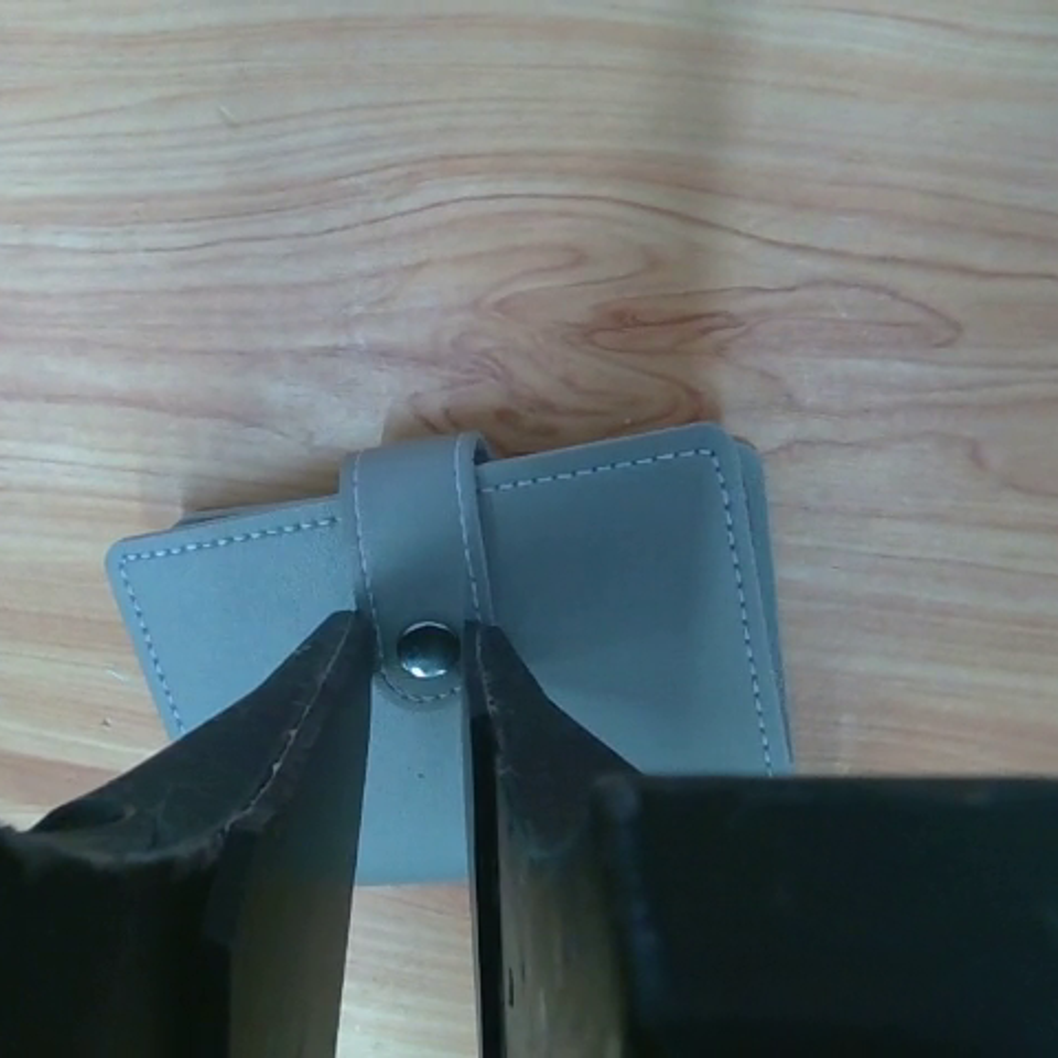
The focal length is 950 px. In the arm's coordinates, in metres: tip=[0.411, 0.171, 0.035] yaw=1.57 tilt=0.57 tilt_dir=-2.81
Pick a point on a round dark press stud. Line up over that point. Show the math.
Round dark press stud: at (430, 644)
Where the gripper would land: (413, 638)
Error right in the picture ≈ 0.003 m
Error up in the picture ≈ 0.000 m
Picture right, in the arm's axes = (cos(yaw), sin(yaw)) = (cos(1.57), sin(1.57)) = (0.001, 1.000)
Picture up, in the arm's axes = (-sin(yaw), cos(yaw)) = (-1.000, 0.001)
Move = error right * picture right + error up * picture up = 0.003 * (0.001, 1.000) + 0.000 * (-1.000, 0.001) = (0.000, 0.003) m
Goal = tip + move = (0.411, 0.171) + (0.000, 0.003) = (0.411, 0.174) m
Length of the move = sqrt(0.000^2 + 0.003^2) = 0.003 m
Lined up before the move (within 0.02 m)? 0.003 < 0.02, so yes
